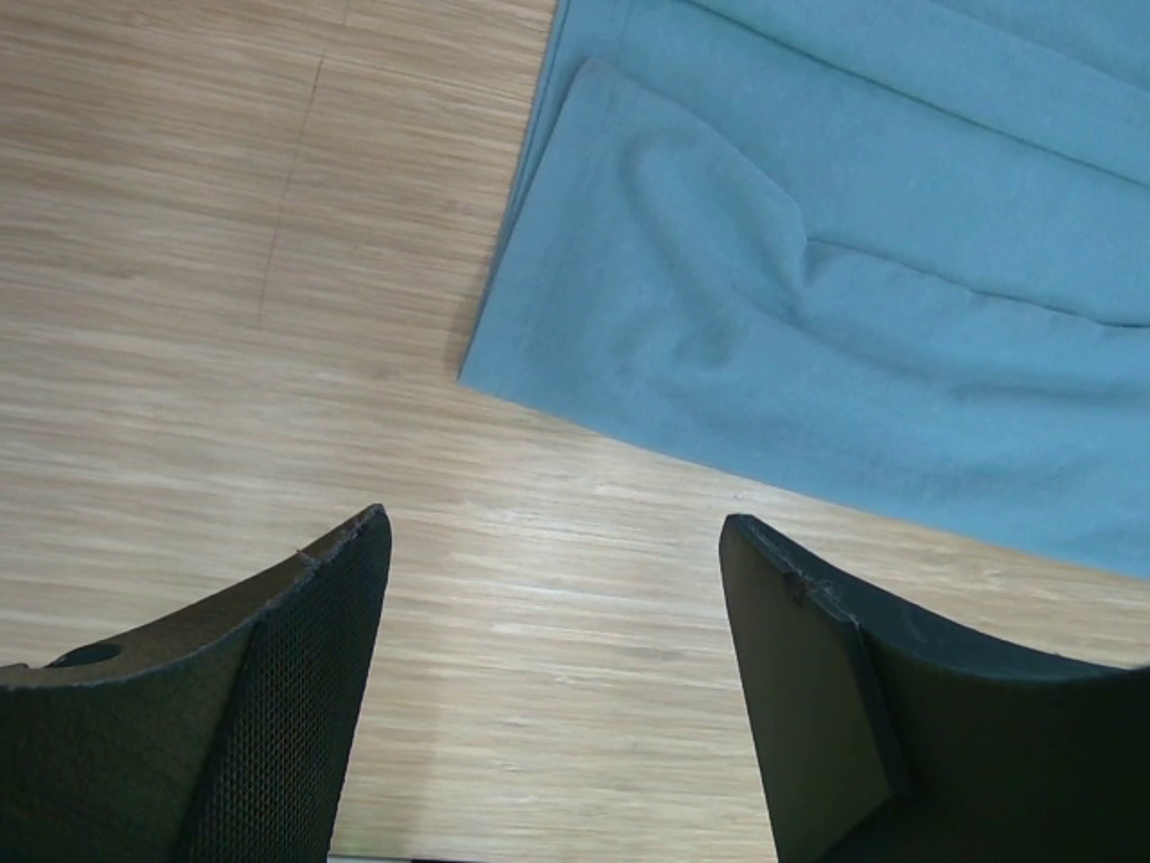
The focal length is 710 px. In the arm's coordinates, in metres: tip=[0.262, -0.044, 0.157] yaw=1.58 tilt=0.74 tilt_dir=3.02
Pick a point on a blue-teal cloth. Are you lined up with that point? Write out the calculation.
Blue-teal cloth: pixel (823, 250)
Spot straight below the gripper: (522, 428)
Offset right in the picture ≈ 0.126 m
Offset up in the picture ≈ 0.074 m
Picture right, in the arm's axes = (cos(yaw), sin(yaw)) = (cos(1.58), sin(1.58)) = (-0.009, 1.000)
Picture up, in the arm's axes = (-sin(yaw), cos(yaw)) = (-1.000, -0.009)
Move = offset right × picture right + offset up × picture up = 0.126 × (-0.009, 1.000) + 0.074 × (-1.000, -0.009) = (-0.075, 0.125) m
Goal = tip + move = (0.262, -0.044) + (-0.075, 0.125) = (0.187, 0.081) m
Distance to move = √((-0.075)² + 0.125²) = 0.146 m
Lined up (within 0.02 m)? 0.146 ≥ 0.02, so no
